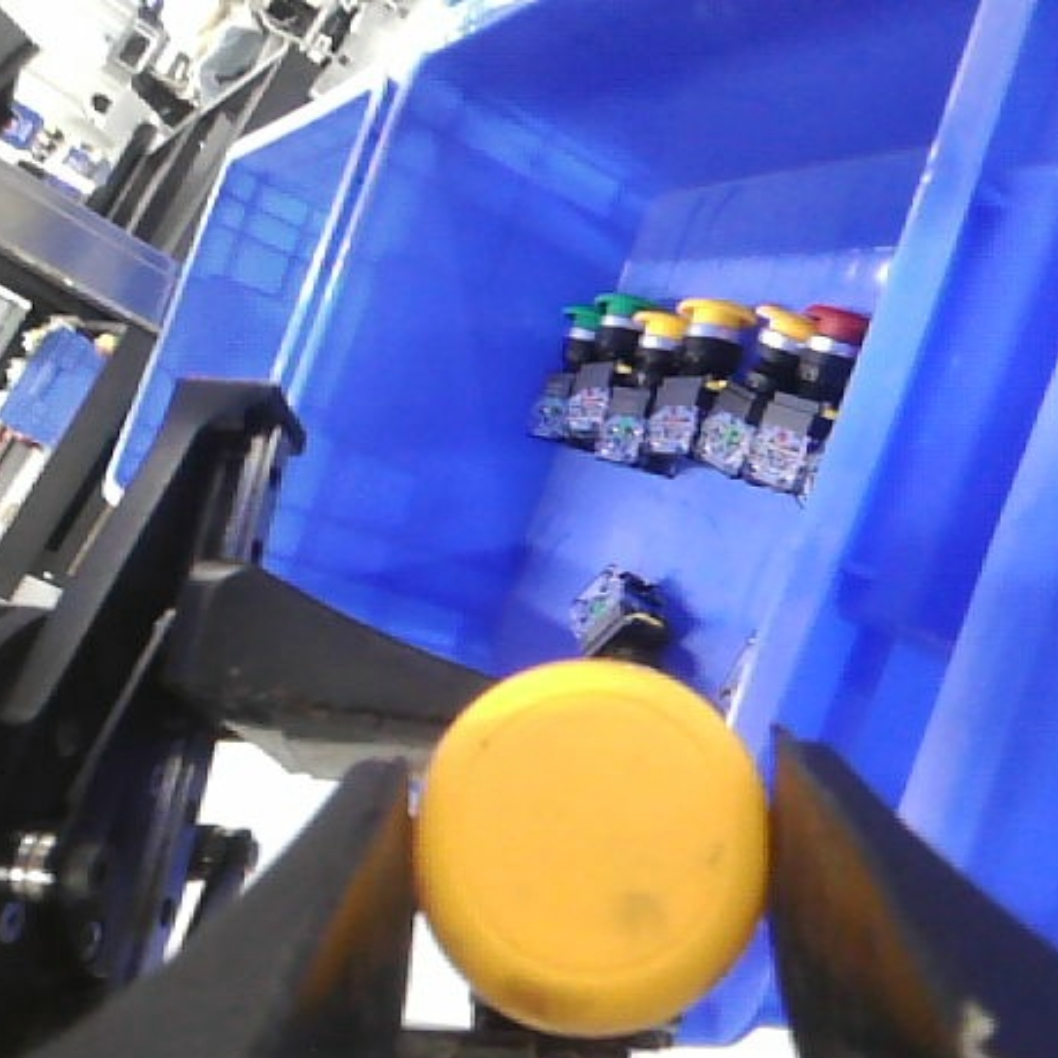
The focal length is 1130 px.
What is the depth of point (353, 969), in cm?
8.8
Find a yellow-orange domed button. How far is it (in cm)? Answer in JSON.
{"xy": [593, 805], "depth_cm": 10.7}
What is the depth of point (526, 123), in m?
0.615
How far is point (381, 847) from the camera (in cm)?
9.7
